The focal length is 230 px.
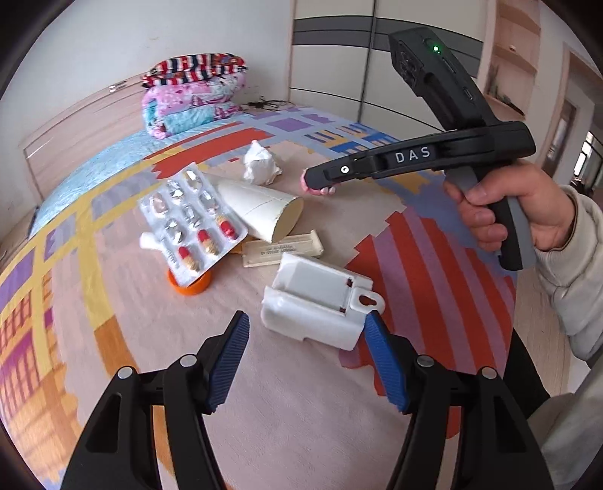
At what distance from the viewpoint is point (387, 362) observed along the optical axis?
0.264ft

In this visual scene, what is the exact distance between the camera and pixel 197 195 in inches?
6.26

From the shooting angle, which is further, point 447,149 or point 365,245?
point 365,245

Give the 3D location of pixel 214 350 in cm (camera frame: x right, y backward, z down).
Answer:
(-3.6, -7.9, 3.6)

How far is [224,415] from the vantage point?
0.10 m

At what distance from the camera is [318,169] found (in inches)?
6.60

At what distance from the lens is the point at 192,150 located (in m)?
0.27

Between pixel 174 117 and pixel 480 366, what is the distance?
5.134 ft

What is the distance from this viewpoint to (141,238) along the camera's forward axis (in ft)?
0.49

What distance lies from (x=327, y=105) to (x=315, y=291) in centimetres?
211.3

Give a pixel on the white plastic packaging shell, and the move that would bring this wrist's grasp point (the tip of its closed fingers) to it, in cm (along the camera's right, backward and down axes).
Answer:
(320, 302), offset (0.7, 1.0, -1.2)

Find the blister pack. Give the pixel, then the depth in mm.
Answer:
(192,230), 147 mm

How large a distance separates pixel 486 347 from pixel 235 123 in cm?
46.7

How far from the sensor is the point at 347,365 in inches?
4.84

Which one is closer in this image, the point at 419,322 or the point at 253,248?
the point at 419,322

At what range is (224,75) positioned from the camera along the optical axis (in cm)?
104.4

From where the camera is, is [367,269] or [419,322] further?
[367,269]

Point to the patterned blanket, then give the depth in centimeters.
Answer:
(302, 415), 10.2 centimeters

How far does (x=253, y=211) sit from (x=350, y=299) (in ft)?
0.29

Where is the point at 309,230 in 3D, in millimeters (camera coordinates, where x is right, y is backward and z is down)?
(2, -191, -23)
